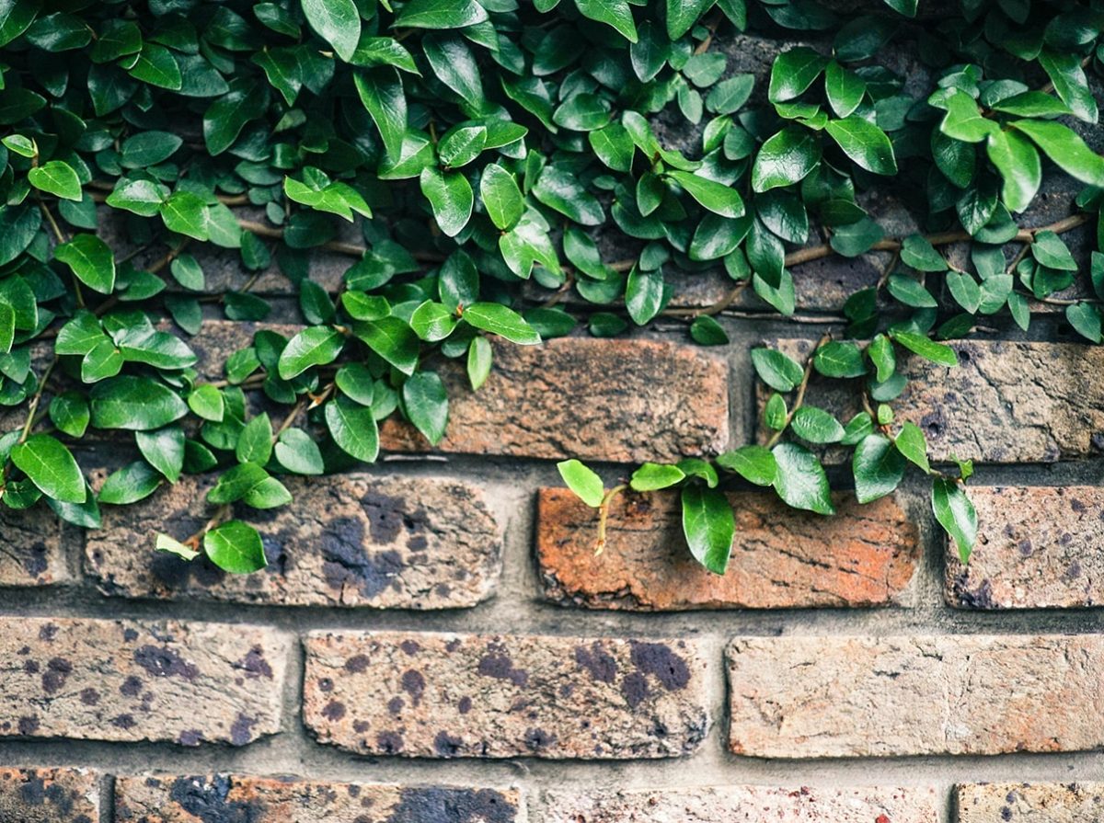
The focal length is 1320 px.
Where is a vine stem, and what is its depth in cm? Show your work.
Pixel: (799, 391)
Opposite edges: (768, 448), (826, 333)
Span in the image = sqrt((826 - 768)^2 + (448 - 333)^2) = 129 px
True span ≈ 6.8 cm
Distance from the camera = focal length * true span / span in the image = 1320 * 6.8 / 129 = 69.6 cm
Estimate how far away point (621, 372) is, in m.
0.694
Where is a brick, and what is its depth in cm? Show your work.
Pixel: (314, 544)
Opposite edges: (85, 551), (499, 541)
Span in the image = sqrt((499 - 85)^2 + (551 - 541)^2) = 414 px
True span ≈ 21.7 cm
Distance from the camera = focal length * true span / span in the image = 1320 * 21.7 / 414 = 69.2 cm
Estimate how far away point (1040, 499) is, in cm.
70.7
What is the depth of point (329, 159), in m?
0.685
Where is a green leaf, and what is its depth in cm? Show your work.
Pixel: (134, 404)
Opposite edges: (92, 403), (187, 406)
Span in the image = sqrt((187 - 92)^2 + (406 - 403)^2) = 95 px
True span ≈ 4.9 cm
Distance from the camera = focal length * true span / span in the image = 1320 * 4.9 / 95 = 68.1 cm
